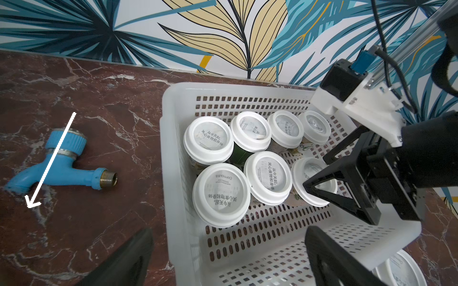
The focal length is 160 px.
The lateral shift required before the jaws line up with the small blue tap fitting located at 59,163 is 8.6 inches left.
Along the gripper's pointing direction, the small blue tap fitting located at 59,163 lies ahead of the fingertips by 4.4 inches.
